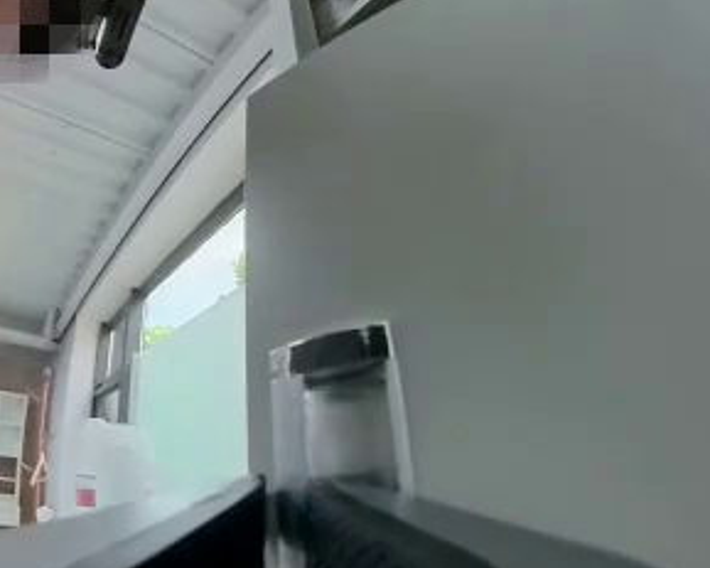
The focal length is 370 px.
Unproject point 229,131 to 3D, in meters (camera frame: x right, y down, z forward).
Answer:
(-0.573, -0.726, 1.621)

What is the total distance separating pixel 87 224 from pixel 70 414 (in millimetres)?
1764

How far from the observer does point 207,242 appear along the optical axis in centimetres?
219.8

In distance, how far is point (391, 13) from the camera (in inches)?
6.27

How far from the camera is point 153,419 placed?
78.98 inches

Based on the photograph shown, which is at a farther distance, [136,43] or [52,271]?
[52,271]

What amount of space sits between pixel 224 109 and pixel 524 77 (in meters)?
1.77

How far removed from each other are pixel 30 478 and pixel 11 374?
114.2 centimetres

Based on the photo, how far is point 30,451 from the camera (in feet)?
9.08

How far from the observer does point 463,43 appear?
5.54 inches

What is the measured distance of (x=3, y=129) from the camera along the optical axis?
146.4 cm

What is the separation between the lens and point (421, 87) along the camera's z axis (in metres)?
0.14

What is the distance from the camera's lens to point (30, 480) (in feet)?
8.65

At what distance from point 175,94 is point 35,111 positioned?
0.80m

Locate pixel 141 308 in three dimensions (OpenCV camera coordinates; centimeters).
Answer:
(-171.8, 18.9, 268.9)

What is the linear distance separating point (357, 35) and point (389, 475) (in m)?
0.18

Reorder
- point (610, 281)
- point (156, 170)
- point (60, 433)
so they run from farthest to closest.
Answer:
point (60, 433) → point (156, 170) → point (610, 281)

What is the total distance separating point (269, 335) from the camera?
129 millimetres

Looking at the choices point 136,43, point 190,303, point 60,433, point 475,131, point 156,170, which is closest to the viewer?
point 475,131

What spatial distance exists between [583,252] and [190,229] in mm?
2418

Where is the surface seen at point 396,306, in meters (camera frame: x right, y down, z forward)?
(0.013, 0.007, 0.117)

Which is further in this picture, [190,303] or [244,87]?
[190,303]
